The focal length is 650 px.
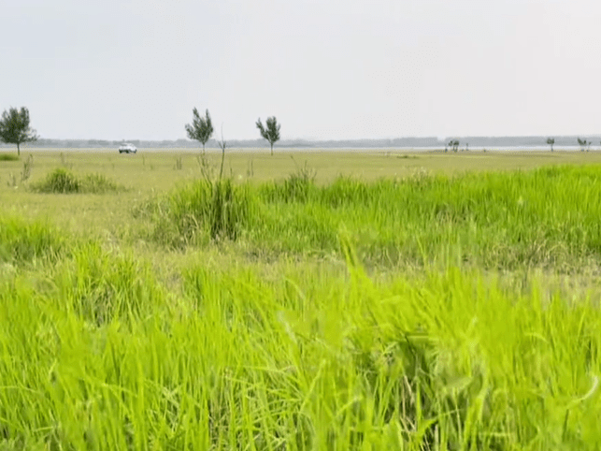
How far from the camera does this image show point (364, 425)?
145cm

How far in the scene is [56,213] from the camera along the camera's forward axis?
7.84 meters

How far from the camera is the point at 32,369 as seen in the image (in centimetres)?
174

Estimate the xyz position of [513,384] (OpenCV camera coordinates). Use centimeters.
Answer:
(53, 40, 171)

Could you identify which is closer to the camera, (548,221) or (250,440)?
(250,440)

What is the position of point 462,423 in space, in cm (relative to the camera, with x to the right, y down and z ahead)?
(41, 51, 174)

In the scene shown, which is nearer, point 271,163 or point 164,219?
point 164,219

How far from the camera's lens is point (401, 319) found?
2038mm

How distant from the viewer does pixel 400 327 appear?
2.03m

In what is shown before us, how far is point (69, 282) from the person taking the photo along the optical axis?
9.45ft

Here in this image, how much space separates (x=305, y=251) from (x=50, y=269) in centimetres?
207

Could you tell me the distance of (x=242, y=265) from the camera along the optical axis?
4.27m

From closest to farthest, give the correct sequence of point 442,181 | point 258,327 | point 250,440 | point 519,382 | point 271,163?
1. point 250,440
2. point 519,382
3. point 258,327
4. point 442,181
5. point 271,163

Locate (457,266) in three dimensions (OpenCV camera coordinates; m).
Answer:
(0.60, 0.15, 2.58)

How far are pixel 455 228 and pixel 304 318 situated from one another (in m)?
4.02

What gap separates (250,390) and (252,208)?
4.55 metres

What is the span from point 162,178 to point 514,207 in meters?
11.8

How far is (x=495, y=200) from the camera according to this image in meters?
7.01

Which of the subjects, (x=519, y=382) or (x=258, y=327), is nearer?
(x=519, y=382)

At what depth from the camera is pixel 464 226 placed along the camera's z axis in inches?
230

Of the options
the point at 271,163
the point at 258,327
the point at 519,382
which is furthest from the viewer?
the point at 271,163

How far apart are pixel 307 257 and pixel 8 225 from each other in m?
2.48

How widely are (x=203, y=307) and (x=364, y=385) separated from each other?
0.93 meters
